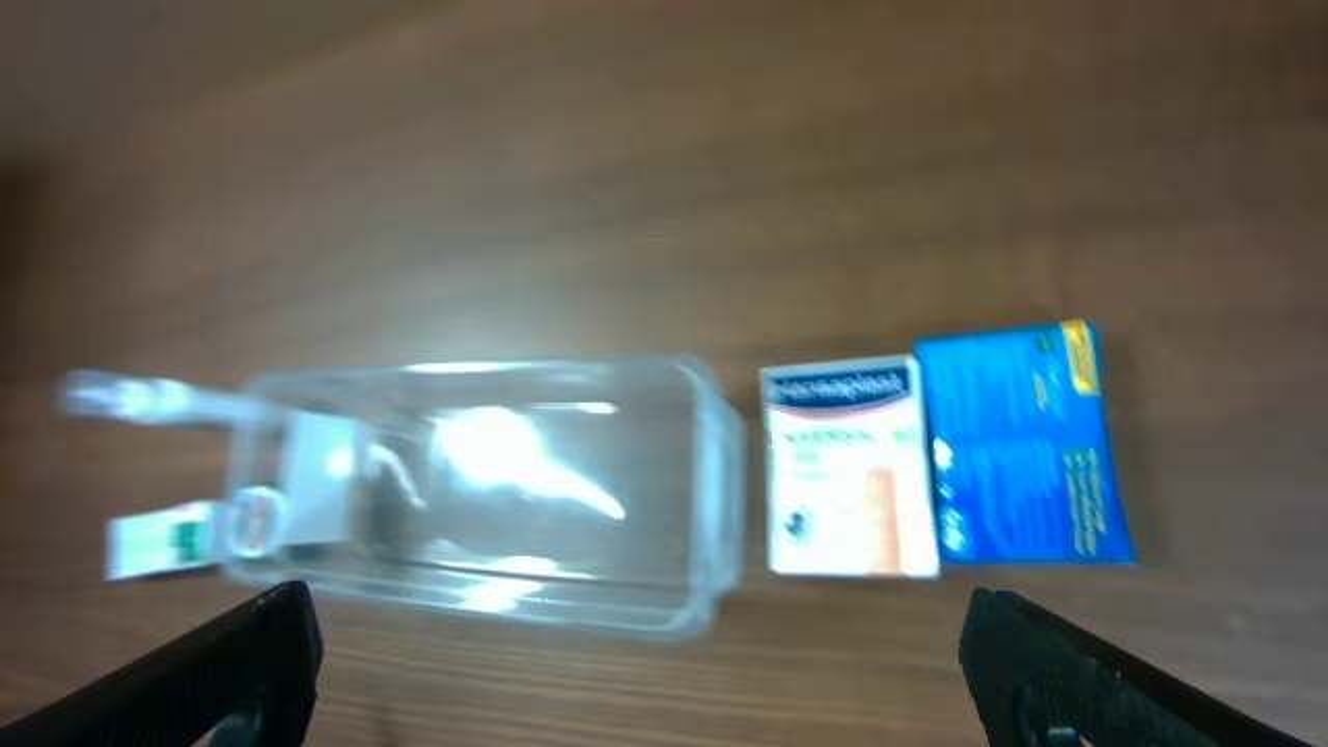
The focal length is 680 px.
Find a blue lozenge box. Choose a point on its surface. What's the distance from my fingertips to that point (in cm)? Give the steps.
Where the fingertips would meet: pixel (656, 618), depth ≈ 9.5 cm
Blue lozenge box: pixel (1030, 509), depth ≈ 31.4 cm
Forward = object depth - fingertip depth = 31.4 - 9.5 = 21.9 cm
Right of the fingertips ≈ 17.5 cm
Down from the fingertips ≈ 3.0 cm
Total distance = √(forward² + right² + down²) = √(21.9² + 17.5² + 3.0²) = 28.2 cm
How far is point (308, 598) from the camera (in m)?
0.092
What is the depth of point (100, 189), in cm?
72.6
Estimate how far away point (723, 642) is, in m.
0.387
